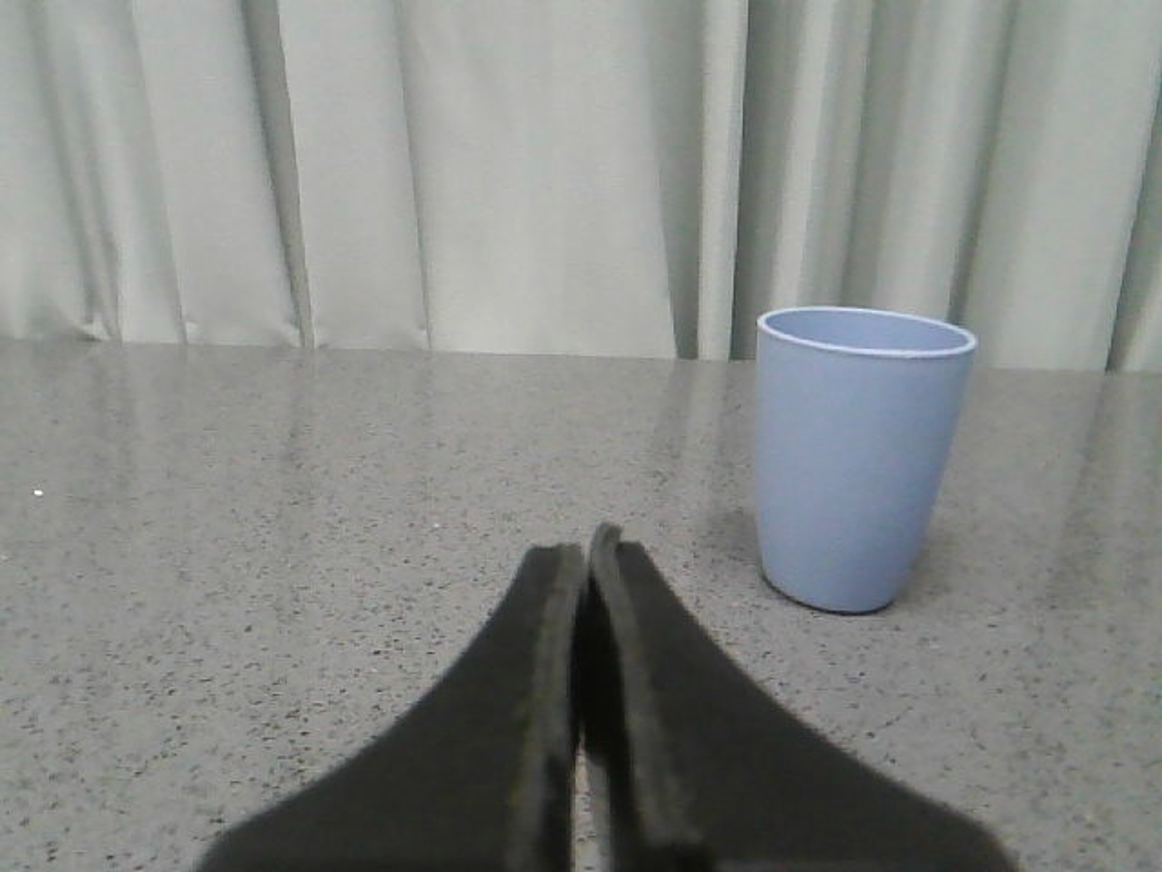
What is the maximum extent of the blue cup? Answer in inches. about 4.8 in
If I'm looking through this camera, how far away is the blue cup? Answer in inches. about 11.9 in
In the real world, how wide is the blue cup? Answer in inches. about 2.6 in
